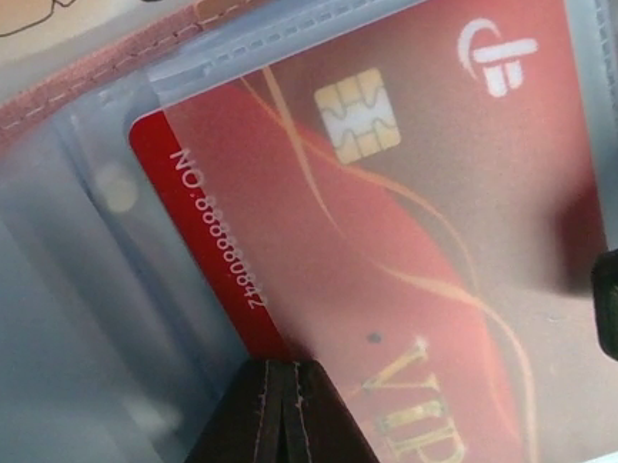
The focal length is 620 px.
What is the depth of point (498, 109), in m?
0.078
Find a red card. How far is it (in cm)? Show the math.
Location: (373, 175)
Opposite edges: (244, 338), (596, 196)
Apparent size = sqrt((596 - 244)^2 + (338 - 196)^2) = 380 px
Physical size ≈ 5.3 cm
Distance = focal length * physical size / apparent size = 620 * 5.3 / 380 = 8.6 cm
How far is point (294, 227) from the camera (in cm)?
8.3
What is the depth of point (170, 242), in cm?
8.2
